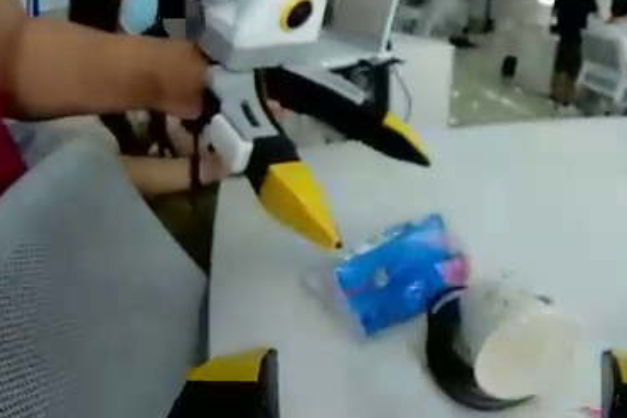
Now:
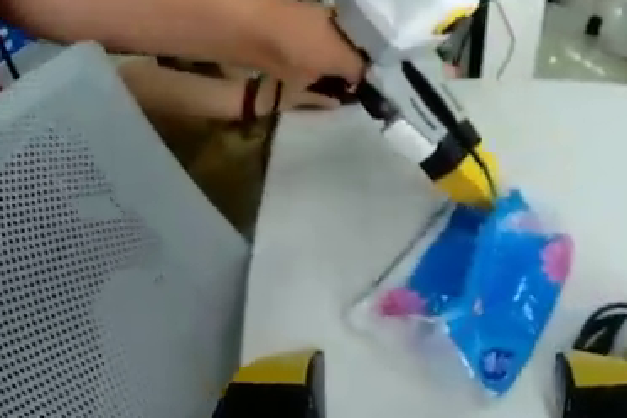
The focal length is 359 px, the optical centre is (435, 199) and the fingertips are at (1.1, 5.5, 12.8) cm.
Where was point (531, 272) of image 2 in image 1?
[428, 277]
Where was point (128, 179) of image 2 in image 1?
[120, 238]
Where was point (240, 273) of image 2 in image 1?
[202, 299]
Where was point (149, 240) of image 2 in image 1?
[136, 281]
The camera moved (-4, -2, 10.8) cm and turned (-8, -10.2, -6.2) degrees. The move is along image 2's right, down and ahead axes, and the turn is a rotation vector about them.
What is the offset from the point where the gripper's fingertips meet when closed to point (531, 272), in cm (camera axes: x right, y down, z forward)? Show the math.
Same point in image 1: (428, 277)
Lens distortion: too large to triangulate
Estimated depth ≈ 21.2 cm
Right of the camera ≈ 5.9 cm
Down from the camera ≈ 4.5 cm
Offset = (right, down, depth) - fingertips = (5.9, 4.5, 21.2) - (1.1, 5.5, 12.8) = (4.8, -1.0, 8.4) cm
Would closing now pinch that exact spot? no
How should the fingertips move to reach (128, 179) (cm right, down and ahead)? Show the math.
Same point in image 1: (120, 238)
Lens distortion: too large to triangulate
Estimated depth ≈ 15.0 cm
Right of the camera ≈ -17.7 cm
Down from the camera ≈ -1.1 cm
Offset = (right, down, depth) - fingertips = (-17.7, -1.1, 15.0) - (1.1, 5.5, 12.8) = (-18.8, -6.6, 2.2) cm
Would closing now pinch that exact spot? no
